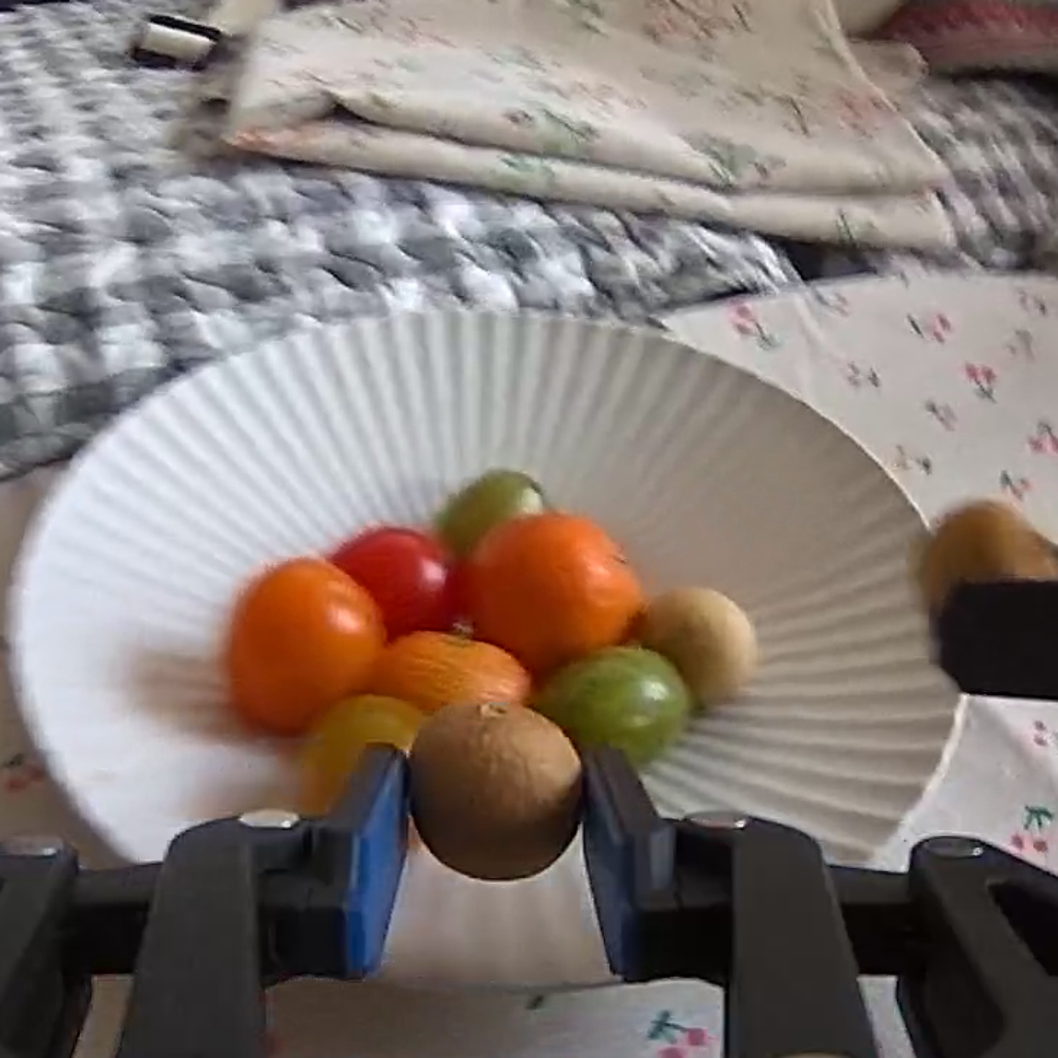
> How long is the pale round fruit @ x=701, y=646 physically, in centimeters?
My estimate is 2.9 centimeters.
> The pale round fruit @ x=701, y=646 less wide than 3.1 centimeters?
Yep.
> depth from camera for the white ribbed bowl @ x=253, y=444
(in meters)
Estimated at 0.288 meters.
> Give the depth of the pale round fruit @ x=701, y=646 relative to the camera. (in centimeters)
The camera is 23.4 centimeters from the pale round fruit @ x=701, y=646.
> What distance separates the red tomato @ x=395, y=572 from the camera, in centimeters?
Roughly 24.3 centimeters.
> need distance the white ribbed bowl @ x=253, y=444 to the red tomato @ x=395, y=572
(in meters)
Roughly 0.070 meters.
